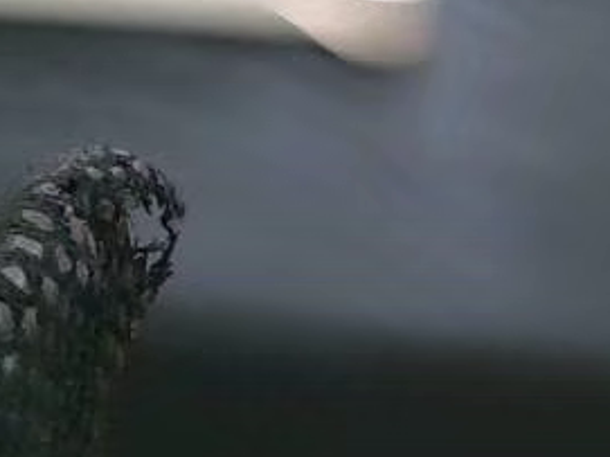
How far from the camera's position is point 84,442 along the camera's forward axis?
7.5 cm

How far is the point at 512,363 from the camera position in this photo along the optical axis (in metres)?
0.25

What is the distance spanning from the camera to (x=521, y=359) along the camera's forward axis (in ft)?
0.81

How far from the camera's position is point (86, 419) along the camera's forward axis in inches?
3.01

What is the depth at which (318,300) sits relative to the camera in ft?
0.86

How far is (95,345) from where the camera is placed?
3.19 inches

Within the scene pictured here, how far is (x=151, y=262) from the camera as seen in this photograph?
0.319 ft

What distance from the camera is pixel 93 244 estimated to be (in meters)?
0.08

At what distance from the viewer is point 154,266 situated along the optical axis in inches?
3.87
